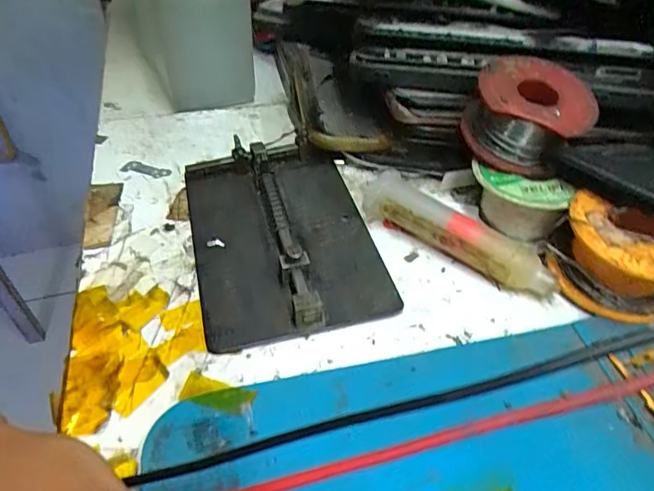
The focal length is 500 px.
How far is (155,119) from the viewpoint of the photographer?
31.3 centimetres

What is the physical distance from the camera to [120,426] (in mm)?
168

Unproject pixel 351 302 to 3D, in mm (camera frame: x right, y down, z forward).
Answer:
(10, 23, 207)

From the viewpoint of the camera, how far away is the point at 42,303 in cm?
142.4

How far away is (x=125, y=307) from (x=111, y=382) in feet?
0.114

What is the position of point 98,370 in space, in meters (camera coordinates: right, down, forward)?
(-0.083, 0.046, 0.183)

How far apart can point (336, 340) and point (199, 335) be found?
0.174ft

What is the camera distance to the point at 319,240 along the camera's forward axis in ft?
0.761

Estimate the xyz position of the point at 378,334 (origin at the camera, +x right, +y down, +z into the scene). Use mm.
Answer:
(20, 35, 197)

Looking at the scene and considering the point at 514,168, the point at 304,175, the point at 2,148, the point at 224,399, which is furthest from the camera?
the point at 2,148

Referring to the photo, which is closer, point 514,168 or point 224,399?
point 224,399

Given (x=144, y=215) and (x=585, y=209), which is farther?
(x=144, y=215)

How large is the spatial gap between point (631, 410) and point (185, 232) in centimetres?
19.3

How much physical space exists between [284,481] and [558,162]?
6.91 inches

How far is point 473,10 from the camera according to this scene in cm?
27.6

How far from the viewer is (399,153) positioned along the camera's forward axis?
0.871 ft

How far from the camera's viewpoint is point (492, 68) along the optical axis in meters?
0.225

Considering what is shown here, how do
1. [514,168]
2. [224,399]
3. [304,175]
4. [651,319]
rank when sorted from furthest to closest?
[304,175], [514,168], [651,319], [224,399]

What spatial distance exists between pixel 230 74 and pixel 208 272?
223mm

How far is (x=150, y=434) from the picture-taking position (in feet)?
0.541

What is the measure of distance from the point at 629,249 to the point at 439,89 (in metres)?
0.114

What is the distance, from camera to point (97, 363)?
0.608ft
